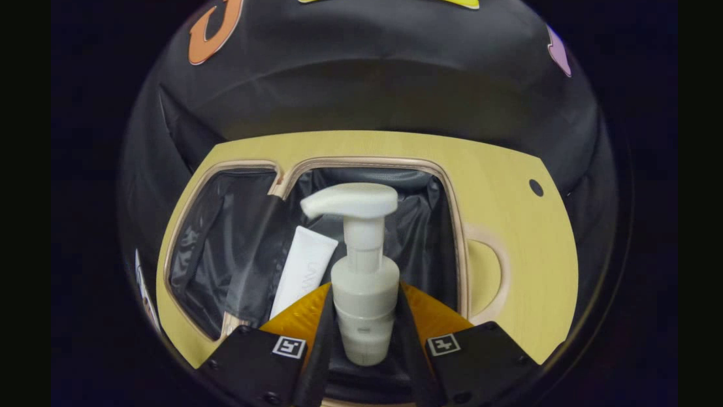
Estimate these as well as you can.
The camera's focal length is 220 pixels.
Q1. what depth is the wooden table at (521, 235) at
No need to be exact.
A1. Close to 29cm.

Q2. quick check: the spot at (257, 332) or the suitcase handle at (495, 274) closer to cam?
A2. Closer: the spot at (257, 332)

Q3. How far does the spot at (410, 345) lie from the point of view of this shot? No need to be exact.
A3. Somewhere near 7cm.

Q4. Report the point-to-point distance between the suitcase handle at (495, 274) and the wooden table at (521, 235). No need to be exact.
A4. Close to 10cm.

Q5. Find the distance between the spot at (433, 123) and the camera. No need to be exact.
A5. Roughly 53cm from the viewpoint.

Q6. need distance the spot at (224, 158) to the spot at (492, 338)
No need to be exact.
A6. roughly 60cm

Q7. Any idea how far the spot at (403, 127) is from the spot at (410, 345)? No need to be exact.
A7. Looks like 57cm.

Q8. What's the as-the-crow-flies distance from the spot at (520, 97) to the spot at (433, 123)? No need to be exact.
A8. Just about 29cm.

